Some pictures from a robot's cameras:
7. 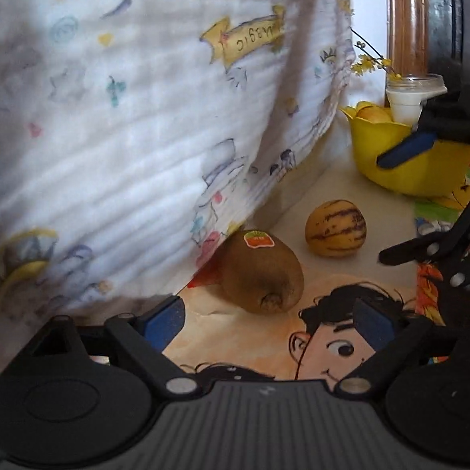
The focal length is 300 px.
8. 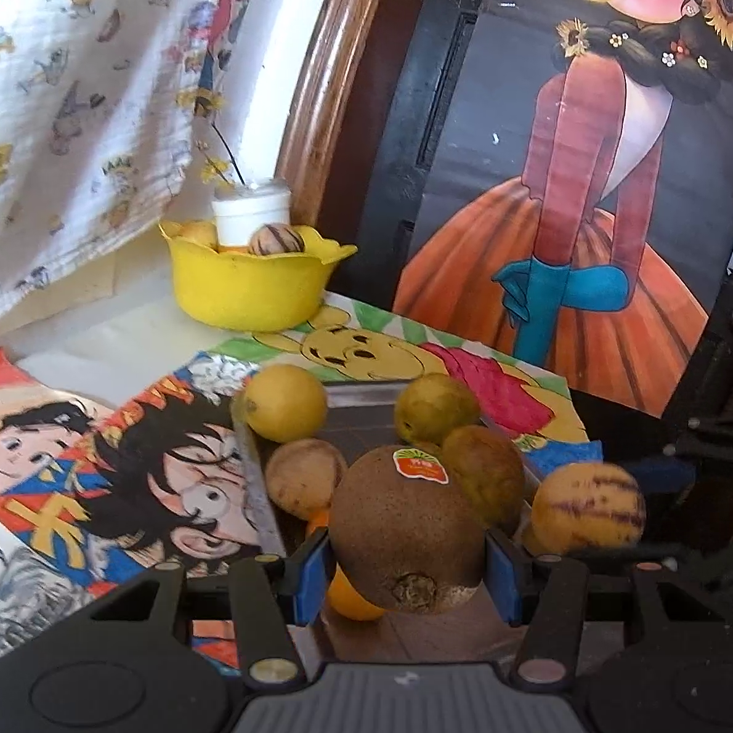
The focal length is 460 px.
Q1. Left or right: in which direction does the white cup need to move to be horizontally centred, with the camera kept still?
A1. right

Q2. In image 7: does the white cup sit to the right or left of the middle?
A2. right

